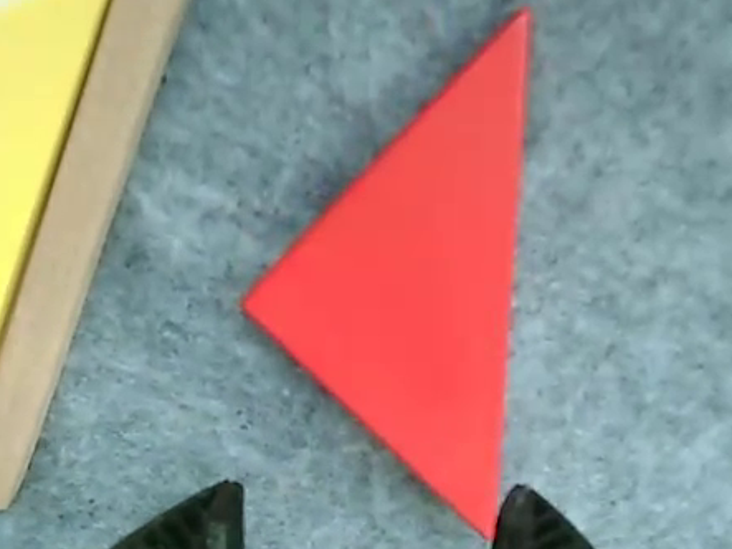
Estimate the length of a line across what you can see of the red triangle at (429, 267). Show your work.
Actual span ≈ 4.0 cm
Edges: (283, 257), (511, 274)
Span in pixels = sqrt((511 - 283)^2 + (274 - 257)^2) = 229 px
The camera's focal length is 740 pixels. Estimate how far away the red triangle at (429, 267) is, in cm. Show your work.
Depth = focal length * actual span / span in pixels = 740 * 4.0 / 229 = 12.9 cm
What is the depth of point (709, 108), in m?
0.129
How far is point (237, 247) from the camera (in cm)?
14.1
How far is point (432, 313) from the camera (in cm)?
13.4
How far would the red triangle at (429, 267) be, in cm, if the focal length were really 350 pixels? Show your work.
Depth = focal length * actual span / span in pixels = 350 * 4.0 / 229 = 6.1 cm
